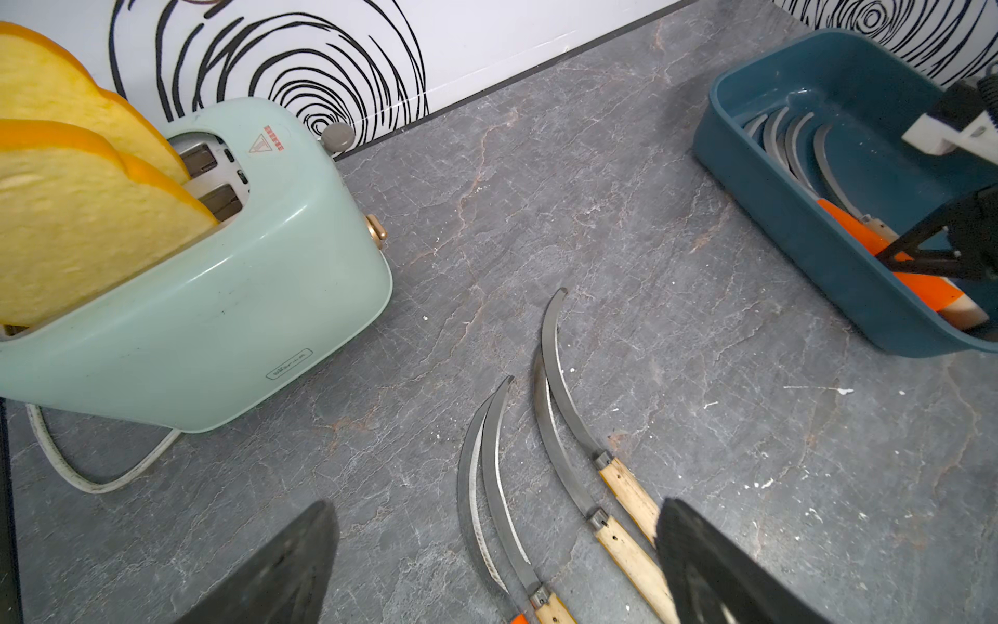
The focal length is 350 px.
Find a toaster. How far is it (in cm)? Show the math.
Location: (199, 336)
Opposite edges: (118, 419), (325, 152)
Size in the image = √((325 − 118)² + (419 − 152)²) = 338 px
True size ≈ 22.1 cm
Distance from the camera = focal length × true size / size in the image = 350 × 22.1 / 338 = 22.9 cm
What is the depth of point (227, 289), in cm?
21.2
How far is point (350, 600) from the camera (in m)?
0.275
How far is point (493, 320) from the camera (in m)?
0.363
